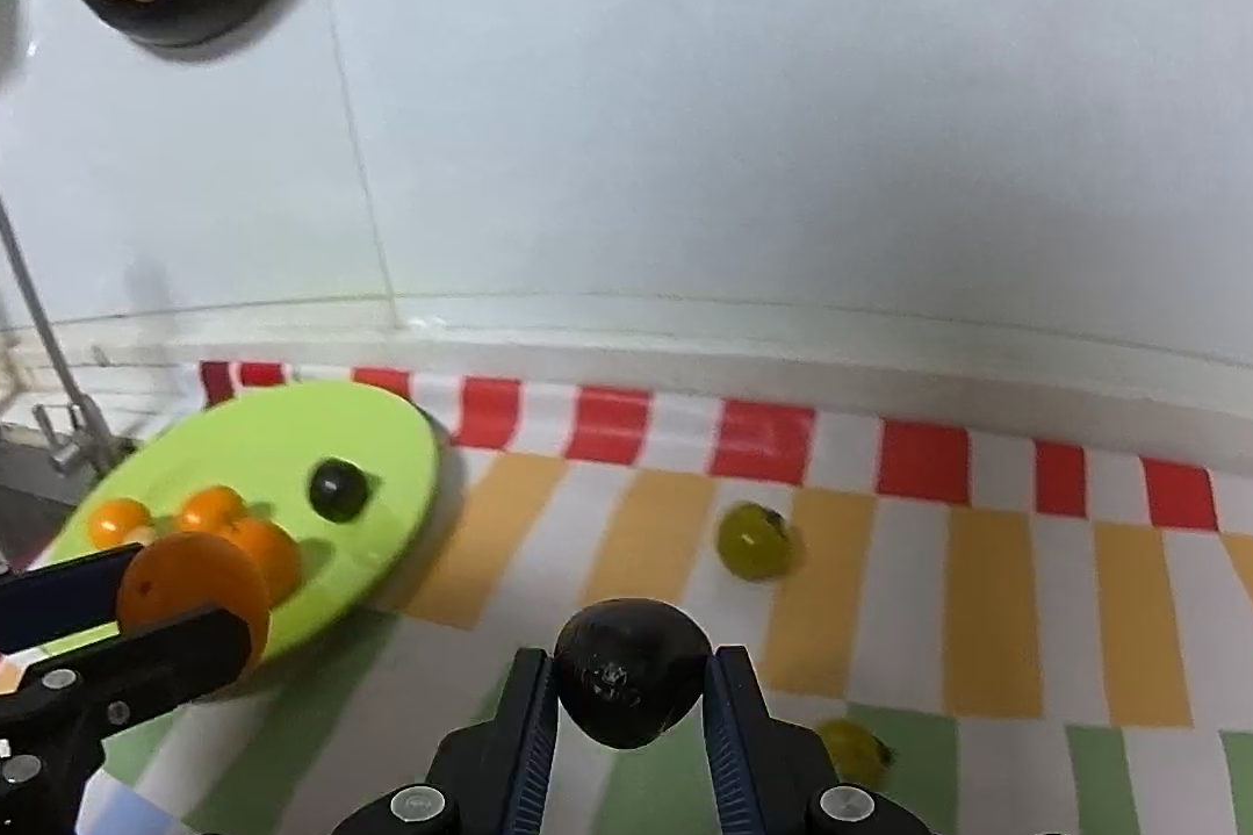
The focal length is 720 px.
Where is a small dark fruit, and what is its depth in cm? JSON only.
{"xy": [632, 671], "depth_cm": 11.5}
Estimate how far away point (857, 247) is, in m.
0.287
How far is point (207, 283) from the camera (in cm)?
39.7
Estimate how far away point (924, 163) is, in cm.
25.5
